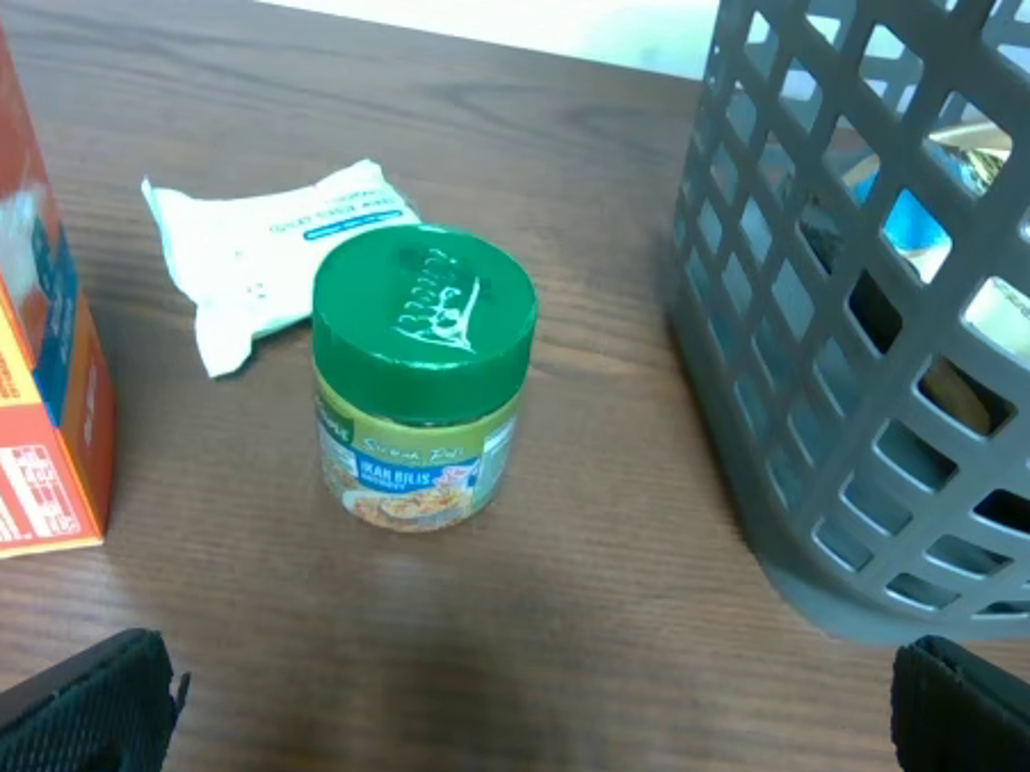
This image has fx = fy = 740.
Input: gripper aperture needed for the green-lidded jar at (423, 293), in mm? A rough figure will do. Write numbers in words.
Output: Sixty millimetres.
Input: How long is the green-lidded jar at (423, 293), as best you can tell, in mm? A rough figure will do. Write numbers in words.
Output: Ninety-nine millimetres.
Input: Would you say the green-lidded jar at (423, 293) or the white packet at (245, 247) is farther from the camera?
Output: The white packet.
